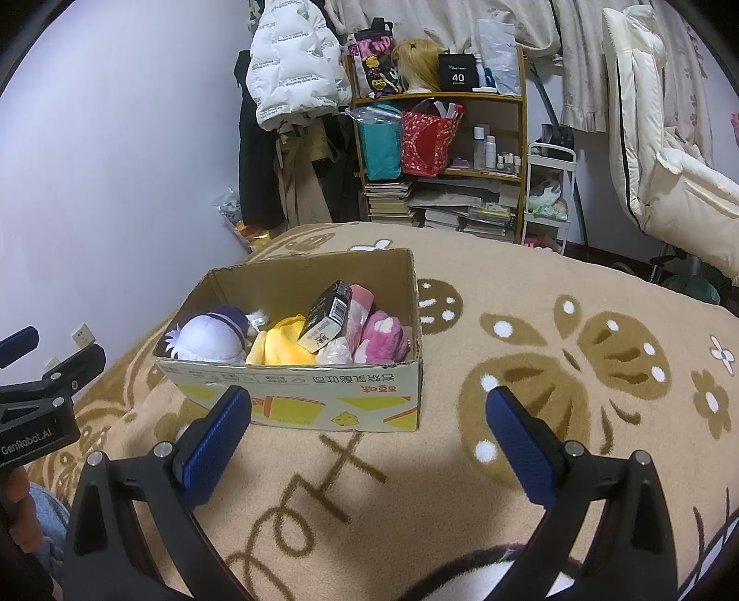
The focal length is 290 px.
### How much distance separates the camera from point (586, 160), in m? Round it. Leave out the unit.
0.87

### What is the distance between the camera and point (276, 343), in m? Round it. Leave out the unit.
0.24

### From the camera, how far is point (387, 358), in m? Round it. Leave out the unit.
0.26

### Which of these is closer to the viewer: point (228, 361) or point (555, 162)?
point (228, 361)

